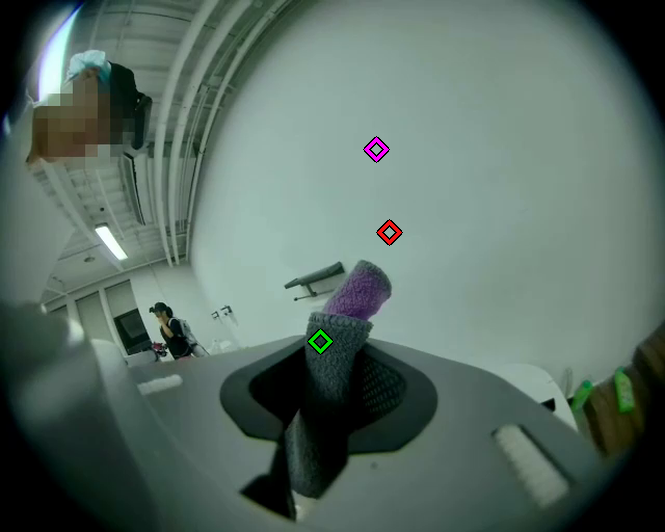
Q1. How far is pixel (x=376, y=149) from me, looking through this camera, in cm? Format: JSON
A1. {"answer_cm": 42.8}

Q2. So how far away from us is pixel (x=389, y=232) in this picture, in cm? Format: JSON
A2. {"answer_cm": 48.5}

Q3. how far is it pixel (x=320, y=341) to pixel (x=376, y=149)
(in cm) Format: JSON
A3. {"answer_cm": 54.6}

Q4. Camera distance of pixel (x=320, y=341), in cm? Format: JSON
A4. {"answer_cm": 7.9}

